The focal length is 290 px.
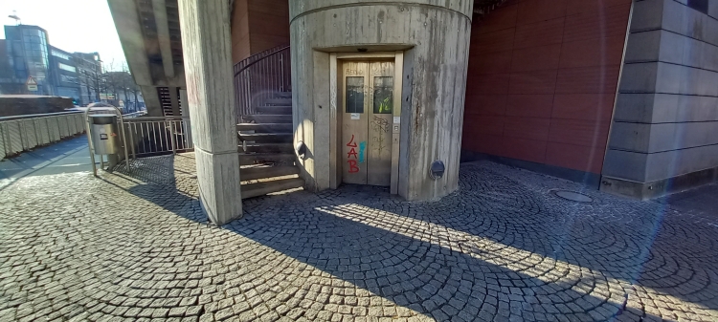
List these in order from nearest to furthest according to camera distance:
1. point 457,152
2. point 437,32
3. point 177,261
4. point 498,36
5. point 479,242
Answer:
1. point 177,261
2. point 479,242
3. point 437,32
4. point 457,152
5. point 498,36

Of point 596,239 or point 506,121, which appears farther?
point 506,121

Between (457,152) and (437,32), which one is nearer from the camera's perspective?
(437,32)

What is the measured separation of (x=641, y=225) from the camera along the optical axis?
453 centimetres

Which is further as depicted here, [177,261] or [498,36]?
[498,36]

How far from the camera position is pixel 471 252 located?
11.6 ft

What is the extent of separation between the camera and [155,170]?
727cm

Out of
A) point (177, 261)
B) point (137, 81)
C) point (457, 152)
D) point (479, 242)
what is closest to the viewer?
point (177, 261)

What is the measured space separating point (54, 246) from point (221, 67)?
9.66ft

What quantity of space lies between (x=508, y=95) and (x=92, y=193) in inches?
380

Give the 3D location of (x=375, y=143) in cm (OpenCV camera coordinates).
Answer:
(33, -34, 588)

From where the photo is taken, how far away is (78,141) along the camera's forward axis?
1233 cm

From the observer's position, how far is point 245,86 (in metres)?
8.45

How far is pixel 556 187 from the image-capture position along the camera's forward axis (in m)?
6.32

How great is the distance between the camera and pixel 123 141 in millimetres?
7551

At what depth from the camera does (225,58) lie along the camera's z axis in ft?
13.0

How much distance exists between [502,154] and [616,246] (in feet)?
15.7

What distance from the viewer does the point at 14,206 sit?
4742mm

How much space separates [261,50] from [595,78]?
31.9 ft

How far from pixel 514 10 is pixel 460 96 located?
396cm

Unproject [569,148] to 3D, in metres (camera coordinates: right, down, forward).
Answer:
(4.75, -0.28, 6.66)

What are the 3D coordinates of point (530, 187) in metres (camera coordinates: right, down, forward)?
(3.69, 0.58, 6.32)

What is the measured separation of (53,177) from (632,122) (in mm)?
12076
